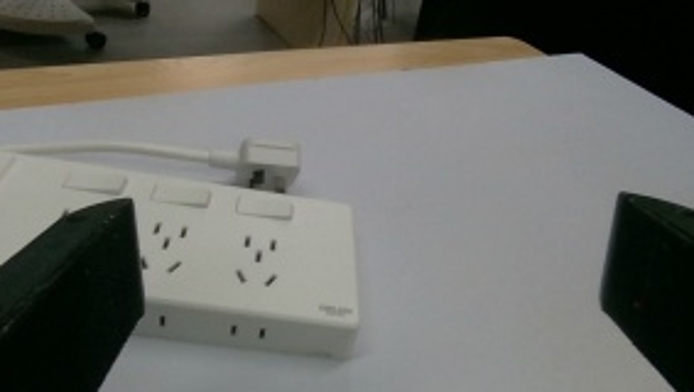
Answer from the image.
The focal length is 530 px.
depth of the point at column 562, row 172:
0.435m
camera depth of the point at column 116, row 42:
1.789m
the point at column 116, row 42 to the point at column 383, row 113 dist:
1.645m
